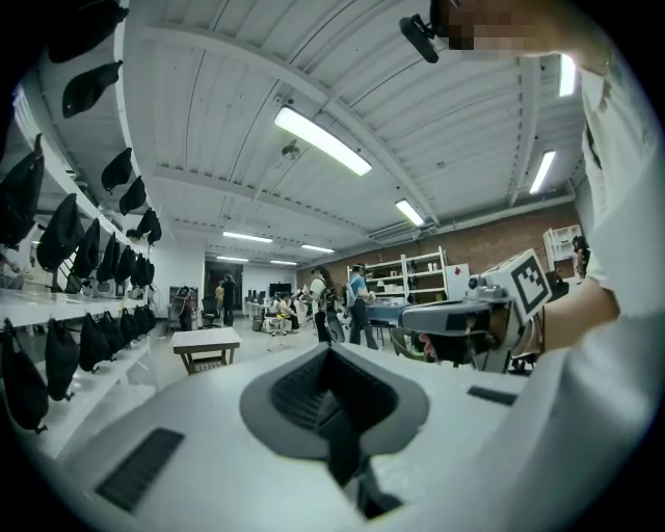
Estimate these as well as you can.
1. Please compute the straight-line distance between the spot at pixel (344, 238) and the spot at pixel (259, 256). [feet]
10.0
2. Identify whichever of the spot at pixel (259, 256) and the spot at pixel (228, 213) lies farther from the camera.
spot at pixel (259, 256)
3. What's the range from the camera to the spot at pixel (344, 238)? [feet]
15.7
4. Where along the depth axis is the spot at pixel (215, 311), counting from the camera? [feet]
14.0
